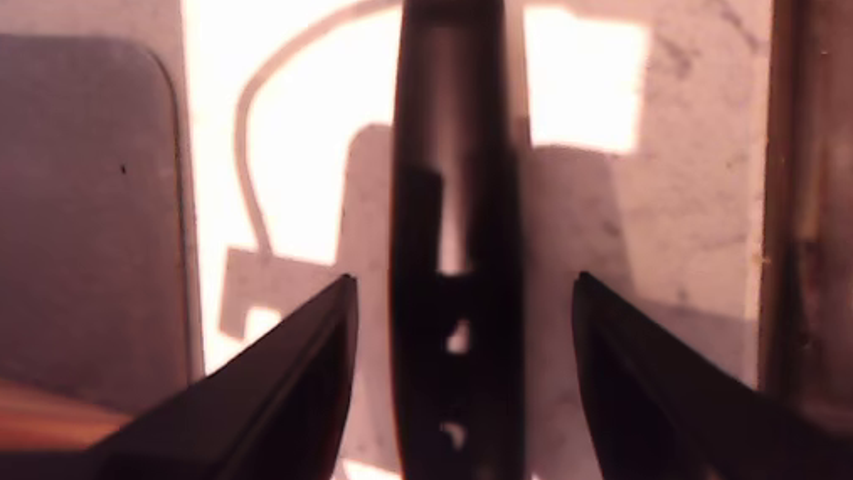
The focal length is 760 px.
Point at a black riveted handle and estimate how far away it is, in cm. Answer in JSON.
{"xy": [455, 154], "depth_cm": 12.2}
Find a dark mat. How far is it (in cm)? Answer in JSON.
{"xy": [41, 204], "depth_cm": 18.5}
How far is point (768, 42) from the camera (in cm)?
12.2
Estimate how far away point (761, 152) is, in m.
0.122
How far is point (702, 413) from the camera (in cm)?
8.6
